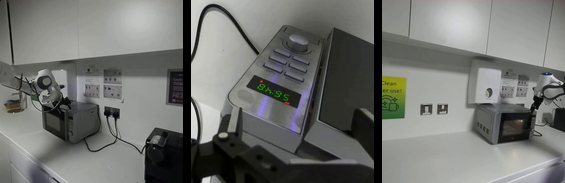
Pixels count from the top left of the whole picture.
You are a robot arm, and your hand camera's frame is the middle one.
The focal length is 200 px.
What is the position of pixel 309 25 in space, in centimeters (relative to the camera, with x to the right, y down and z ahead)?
(4.7, -12.0, 37.5)

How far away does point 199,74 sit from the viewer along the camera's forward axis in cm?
50.7

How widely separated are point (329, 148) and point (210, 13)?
0.362m

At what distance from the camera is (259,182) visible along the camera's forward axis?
0.082 m

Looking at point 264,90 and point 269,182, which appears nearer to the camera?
point 269,182

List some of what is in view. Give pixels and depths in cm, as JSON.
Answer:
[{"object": "microwave", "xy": [248, 97], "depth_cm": 19.1}, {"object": "door", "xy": [354, 81], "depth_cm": 23.9}]

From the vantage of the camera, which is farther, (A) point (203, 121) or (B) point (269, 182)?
(A) point (203, 121)

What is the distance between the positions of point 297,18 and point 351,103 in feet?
0.739

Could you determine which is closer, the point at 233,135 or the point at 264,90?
the point at 233,135

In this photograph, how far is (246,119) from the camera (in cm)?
18.1

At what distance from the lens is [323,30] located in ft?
1.231

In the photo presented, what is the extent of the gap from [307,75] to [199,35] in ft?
1.014

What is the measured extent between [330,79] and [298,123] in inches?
2.68

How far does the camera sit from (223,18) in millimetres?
405

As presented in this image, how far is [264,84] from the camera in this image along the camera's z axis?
215 mm

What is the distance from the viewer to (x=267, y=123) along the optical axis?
177 millimetres

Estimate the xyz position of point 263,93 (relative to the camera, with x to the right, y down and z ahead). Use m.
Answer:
(-0.020, 0.002, 0.203)

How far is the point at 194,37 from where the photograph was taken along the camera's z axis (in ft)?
1.469
